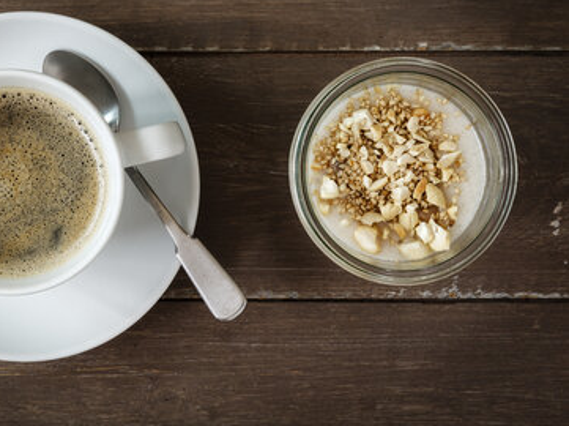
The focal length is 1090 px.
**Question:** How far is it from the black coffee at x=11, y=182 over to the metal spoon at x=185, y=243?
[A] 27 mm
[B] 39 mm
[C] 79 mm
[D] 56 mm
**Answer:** [C] 79 mm

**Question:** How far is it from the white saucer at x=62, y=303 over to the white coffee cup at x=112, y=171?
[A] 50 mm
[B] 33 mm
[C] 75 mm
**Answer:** [C] 75 mm

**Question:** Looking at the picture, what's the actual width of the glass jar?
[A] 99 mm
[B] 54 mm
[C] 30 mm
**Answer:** [A] 99 mm

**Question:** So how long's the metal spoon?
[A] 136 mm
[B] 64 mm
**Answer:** [A] 136 mm

